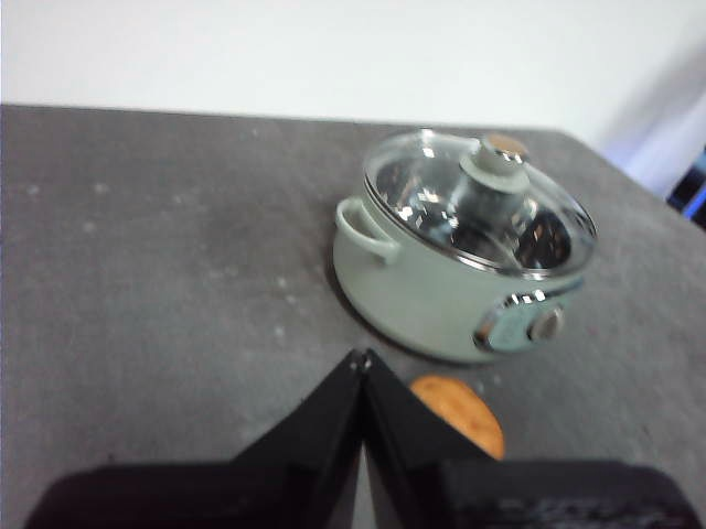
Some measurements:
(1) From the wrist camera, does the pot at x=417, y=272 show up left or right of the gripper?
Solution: right
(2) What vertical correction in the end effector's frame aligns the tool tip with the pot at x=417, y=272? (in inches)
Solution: down by 3.2in
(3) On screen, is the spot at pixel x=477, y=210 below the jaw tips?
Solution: no
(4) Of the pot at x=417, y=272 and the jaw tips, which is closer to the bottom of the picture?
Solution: the jaw tips
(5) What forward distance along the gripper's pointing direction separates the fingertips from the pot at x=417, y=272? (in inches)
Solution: 10.9in
